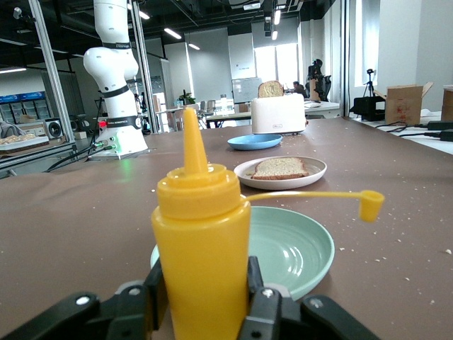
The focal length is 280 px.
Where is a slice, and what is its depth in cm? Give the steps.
Pixel: (285, 168)
Edge pixels: (255, 168), (305, 168)
Span in the image = 305 - 255 = 50 px
Physical span ~ 10.9 cm
Depth = focal length * physical span / span in the image = 280 * 10.9 / 50 = 61.0 cm
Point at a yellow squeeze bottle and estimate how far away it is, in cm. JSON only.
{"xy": [200, 219], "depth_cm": 10.8}
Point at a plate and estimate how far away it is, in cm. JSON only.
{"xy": [293, 247], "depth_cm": 32.3}
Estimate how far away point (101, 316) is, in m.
0.107
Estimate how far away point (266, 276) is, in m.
0.280
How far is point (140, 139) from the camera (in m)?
1.100
